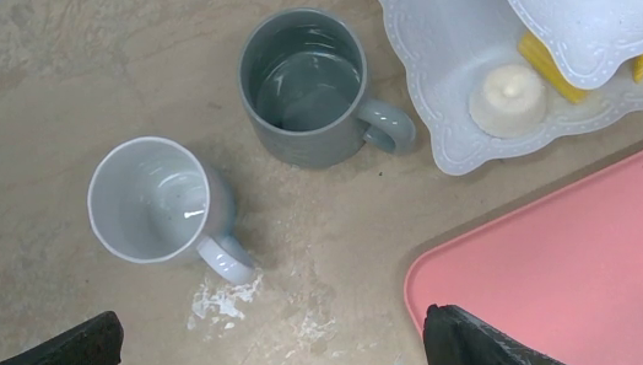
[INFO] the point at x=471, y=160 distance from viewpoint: 41 cm
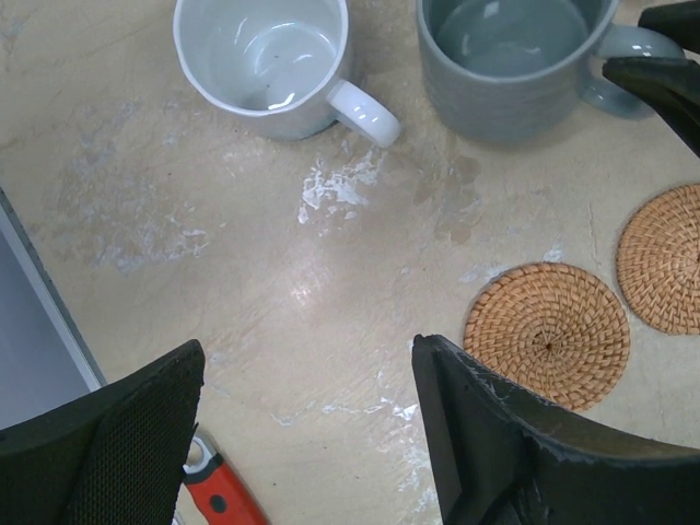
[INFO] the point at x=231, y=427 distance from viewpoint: 34 cm
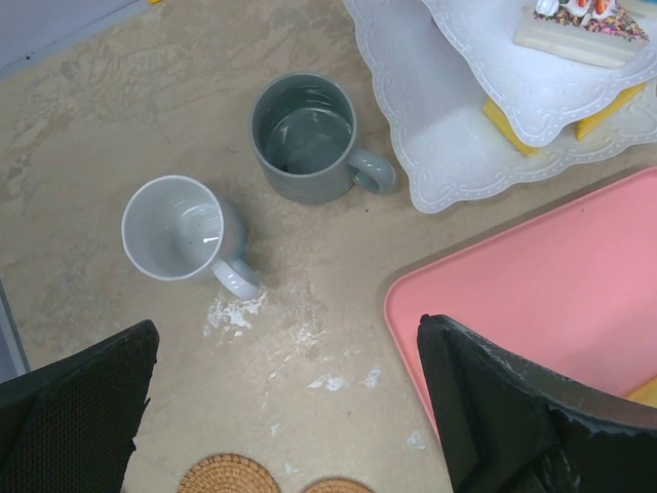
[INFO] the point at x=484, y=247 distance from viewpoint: 42 cm
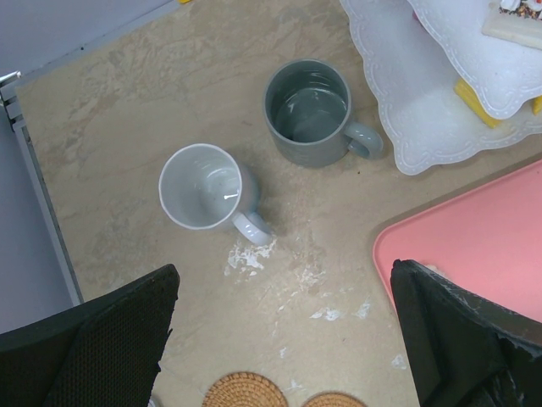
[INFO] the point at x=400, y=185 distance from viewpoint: 41 cm
